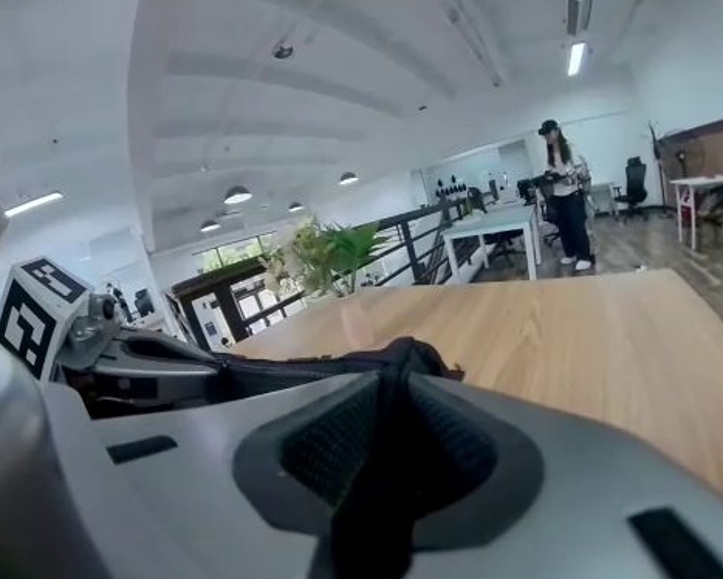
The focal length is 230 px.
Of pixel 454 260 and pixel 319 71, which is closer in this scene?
pixel 454 260

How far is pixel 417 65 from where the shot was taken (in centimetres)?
292.6

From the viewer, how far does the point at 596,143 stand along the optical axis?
251.8 centimetres

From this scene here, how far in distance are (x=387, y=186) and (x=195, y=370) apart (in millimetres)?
6198

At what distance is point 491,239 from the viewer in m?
2.876

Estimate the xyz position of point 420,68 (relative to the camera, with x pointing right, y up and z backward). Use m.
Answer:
(0.950, 3.956, -3.026)

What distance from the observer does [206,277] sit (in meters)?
0.823

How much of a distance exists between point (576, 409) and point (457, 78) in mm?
5684

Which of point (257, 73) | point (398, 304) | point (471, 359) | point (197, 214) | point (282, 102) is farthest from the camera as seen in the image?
point (197, 214)

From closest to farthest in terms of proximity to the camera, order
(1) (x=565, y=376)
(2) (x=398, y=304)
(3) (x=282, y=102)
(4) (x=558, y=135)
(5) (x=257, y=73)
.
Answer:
1. (1) (x=565, y=376)
2. (2) (x=398, y=304)
3. (4) (x=558, y=135)
4. (5) (x=257, y=73)
5. (3) (x=282, y=102)

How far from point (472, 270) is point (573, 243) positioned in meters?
1.287

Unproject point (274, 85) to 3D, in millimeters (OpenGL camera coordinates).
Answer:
(-1519, 3211, -2888)

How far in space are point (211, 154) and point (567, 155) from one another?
228.48 inches

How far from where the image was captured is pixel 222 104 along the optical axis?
2.856 metres

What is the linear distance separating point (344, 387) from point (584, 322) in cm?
45.6

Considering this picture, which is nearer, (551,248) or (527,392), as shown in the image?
(527,392)

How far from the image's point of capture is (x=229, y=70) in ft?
7.381

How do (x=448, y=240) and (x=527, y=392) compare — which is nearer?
(x=527, y=392)

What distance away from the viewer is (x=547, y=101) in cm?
287.7

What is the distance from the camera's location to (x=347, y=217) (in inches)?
234.14

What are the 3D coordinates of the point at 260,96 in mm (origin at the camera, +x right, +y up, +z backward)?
(-1794, 3130, -3032)

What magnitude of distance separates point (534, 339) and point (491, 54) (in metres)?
4.946

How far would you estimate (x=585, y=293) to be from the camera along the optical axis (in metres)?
0.379
